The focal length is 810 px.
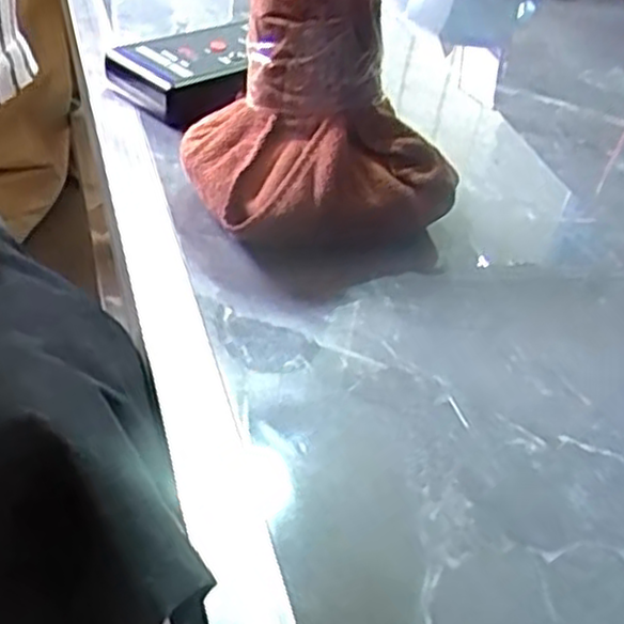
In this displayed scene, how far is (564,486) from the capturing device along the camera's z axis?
0.280 meters

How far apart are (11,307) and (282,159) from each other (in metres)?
0.144

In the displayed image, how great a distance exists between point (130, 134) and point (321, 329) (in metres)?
0.187

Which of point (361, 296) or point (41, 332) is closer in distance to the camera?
point (41, 332)

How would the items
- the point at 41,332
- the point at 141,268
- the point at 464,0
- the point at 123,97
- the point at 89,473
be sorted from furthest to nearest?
the point at 464,0 > the point at 123,97 > the point at 141,268 > the point at 41,332 > the point at 89,473

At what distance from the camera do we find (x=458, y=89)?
1050 millimetres

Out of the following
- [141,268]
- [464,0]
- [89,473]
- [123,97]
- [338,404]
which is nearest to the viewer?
[89,473]

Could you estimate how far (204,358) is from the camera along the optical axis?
30.9 cm

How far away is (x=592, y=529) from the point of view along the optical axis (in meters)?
0.266

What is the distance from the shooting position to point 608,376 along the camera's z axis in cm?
33.3

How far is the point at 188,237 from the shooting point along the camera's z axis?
1.235 feet

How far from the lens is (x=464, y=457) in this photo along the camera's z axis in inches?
11.14

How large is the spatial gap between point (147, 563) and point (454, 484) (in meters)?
0.114

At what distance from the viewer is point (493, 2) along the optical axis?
2.738ft

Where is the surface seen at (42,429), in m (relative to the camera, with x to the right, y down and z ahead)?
(-0.075, 0.032, 0.224)

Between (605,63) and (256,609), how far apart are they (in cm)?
62.8

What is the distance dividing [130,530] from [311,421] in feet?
0.320

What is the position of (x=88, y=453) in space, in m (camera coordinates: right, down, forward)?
(-0.060, 0.038, 0.218)

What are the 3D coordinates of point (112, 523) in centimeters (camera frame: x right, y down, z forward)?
(-5.1, 5.4, 20.8)

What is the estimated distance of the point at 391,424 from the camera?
0.294 m

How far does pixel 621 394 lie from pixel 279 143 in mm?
185

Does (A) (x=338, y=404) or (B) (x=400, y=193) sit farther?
(B) (x=400, y=193)

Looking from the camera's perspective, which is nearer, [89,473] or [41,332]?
[89,473]
